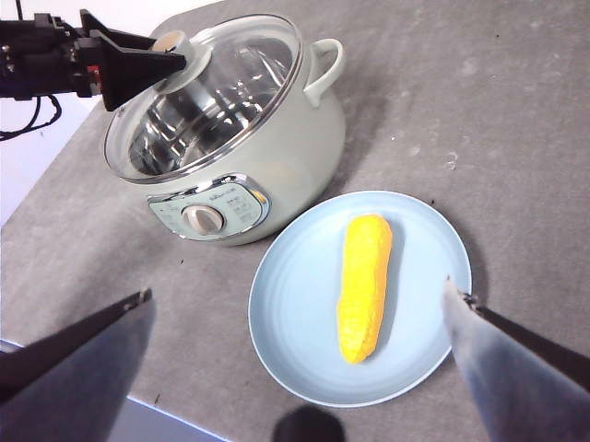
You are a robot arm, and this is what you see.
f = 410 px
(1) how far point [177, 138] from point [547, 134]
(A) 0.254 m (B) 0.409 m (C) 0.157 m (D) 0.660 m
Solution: B
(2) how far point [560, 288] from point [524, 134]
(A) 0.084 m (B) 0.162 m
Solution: B
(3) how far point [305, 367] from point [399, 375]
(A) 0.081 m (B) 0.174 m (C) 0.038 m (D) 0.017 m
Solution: A
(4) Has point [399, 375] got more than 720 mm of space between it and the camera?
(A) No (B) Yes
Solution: A
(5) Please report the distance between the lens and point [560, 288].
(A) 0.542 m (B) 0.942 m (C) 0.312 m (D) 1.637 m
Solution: C
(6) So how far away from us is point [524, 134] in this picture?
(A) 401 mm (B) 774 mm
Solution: A
